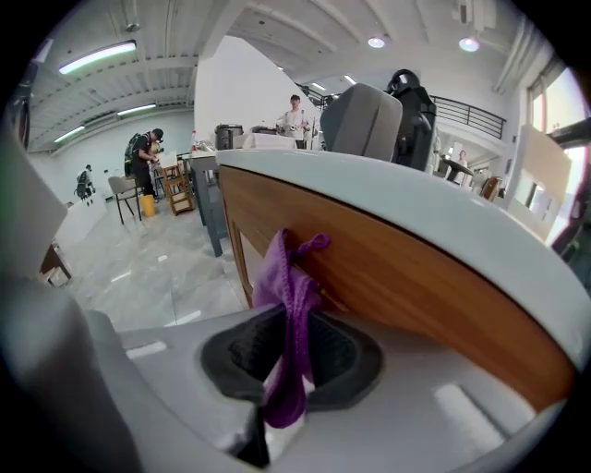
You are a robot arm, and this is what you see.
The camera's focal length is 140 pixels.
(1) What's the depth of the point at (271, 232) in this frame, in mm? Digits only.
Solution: 171
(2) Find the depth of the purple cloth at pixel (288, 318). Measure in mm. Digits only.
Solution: 96
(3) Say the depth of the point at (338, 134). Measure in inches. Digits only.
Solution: 21.9
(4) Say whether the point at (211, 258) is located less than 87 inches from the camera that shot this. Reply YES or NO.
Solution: YES.
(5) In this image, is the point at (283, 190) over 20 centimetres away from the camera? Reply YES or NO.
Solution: NO.
